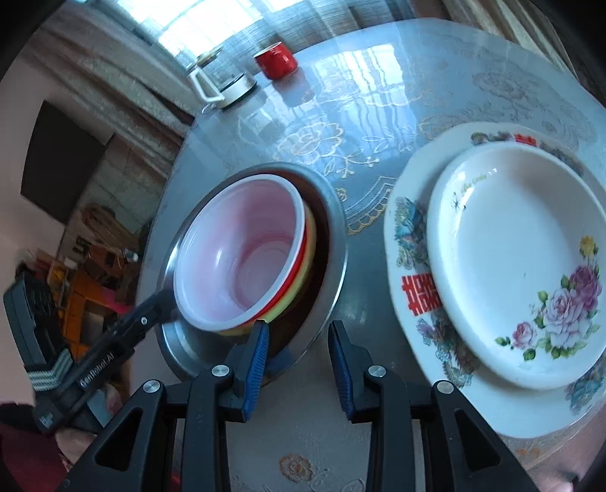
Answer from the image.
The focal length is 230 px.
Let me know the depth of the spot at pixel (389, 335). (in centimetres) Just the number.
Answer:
13
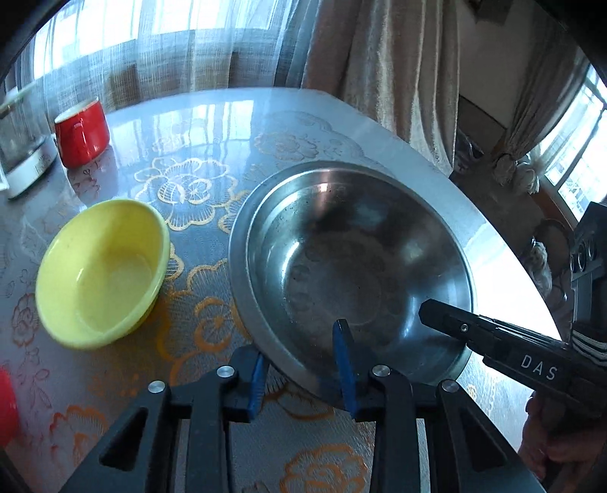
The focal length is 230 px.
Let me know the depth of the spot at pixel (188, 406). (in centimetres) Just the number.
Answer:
6
